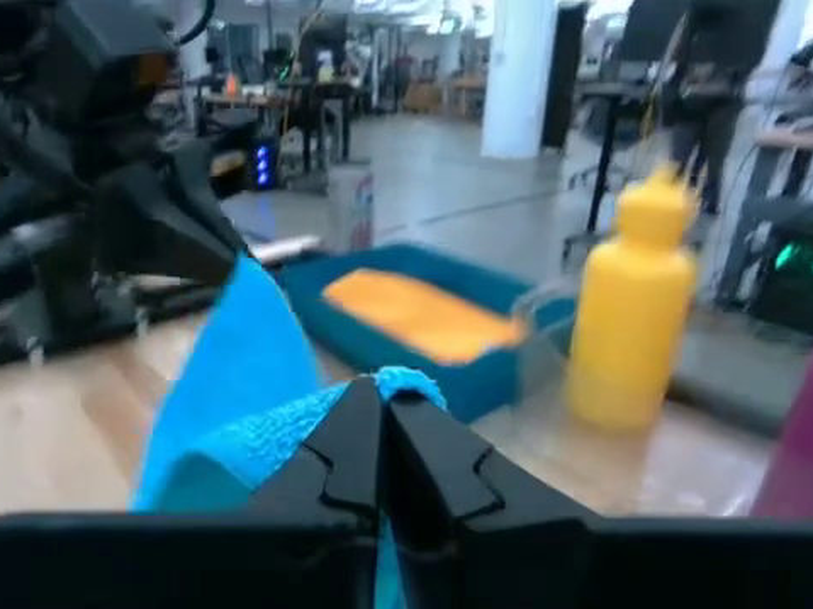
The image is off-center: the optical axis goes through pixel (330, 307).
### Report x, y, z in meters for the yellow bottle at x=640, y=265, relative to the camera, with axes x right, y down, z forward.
0.217, -0.029, 0.382

